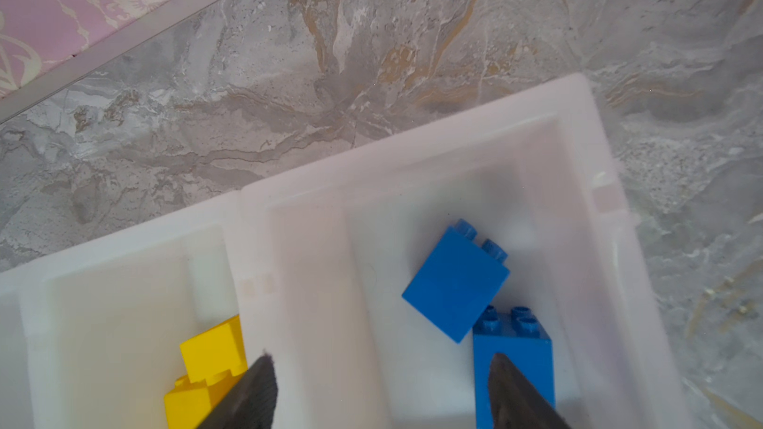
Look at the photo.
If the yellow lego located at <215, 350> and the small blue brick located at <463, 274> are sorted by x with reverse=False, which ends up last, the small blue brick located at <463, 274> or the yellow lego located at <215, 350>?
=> The small blue brick.
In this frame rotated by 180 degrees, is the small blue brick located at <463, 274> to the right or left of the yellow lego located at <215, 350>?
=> Left.
